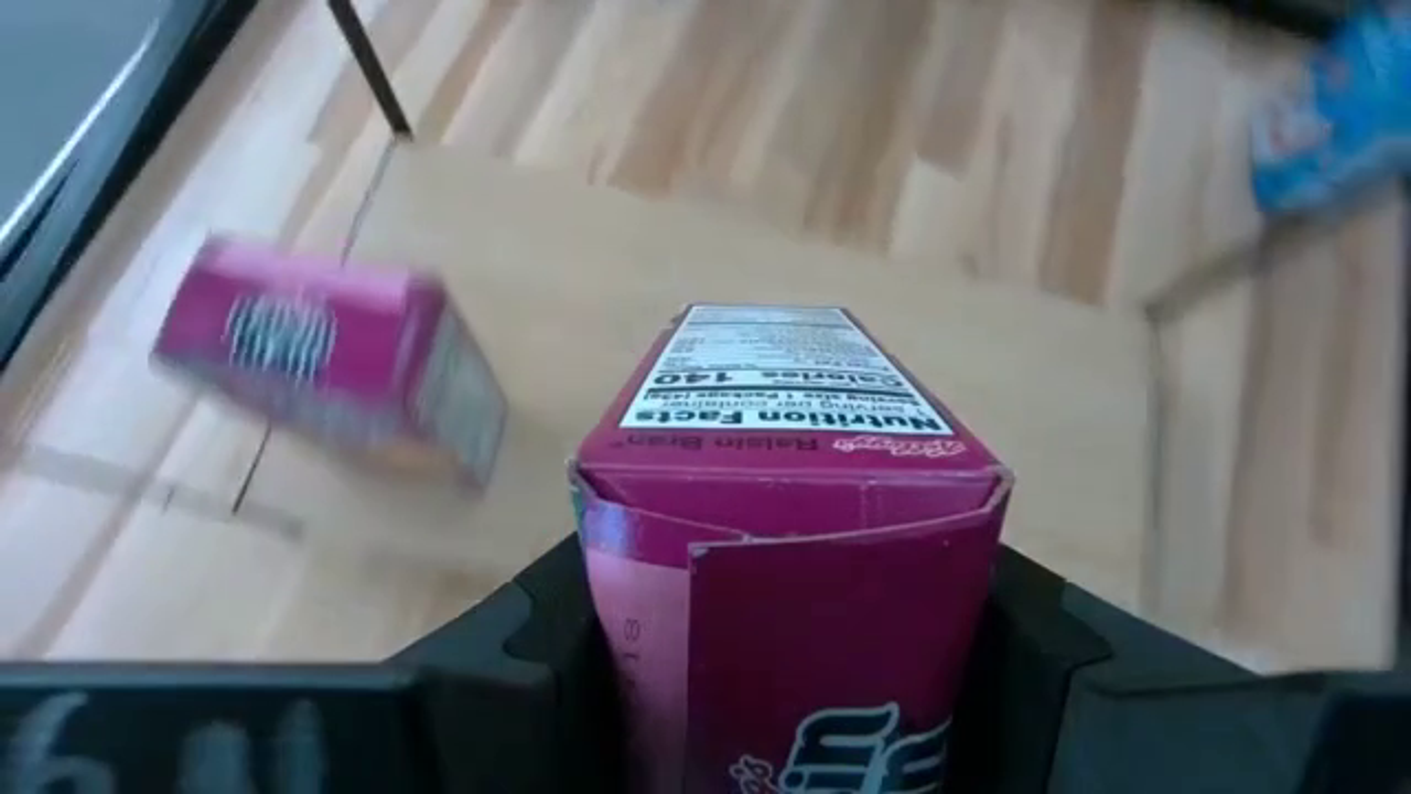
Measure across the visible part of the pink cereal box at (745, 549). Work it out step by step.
True size ≈ 3.8 cm
Edge pixels: (583, 549), (995, 549)
Size in pixels = 995 - 583 = 412 px
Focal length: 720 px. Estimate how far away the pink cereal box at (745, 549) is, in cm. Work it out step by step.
Depth = focal length × true size / size in pixels = 720 × 3.8 / 412 = 6.6 cm
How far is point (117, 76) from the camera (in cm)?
40.0
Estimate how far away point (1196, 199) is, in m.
0.45
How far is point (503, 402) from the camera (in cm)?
31.8
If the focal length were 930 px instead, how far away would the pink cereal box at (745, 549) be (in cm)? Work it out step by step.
Depth = focal length × true size / size in pixels = 930 × 3.8 / 412 = 8.6 cm
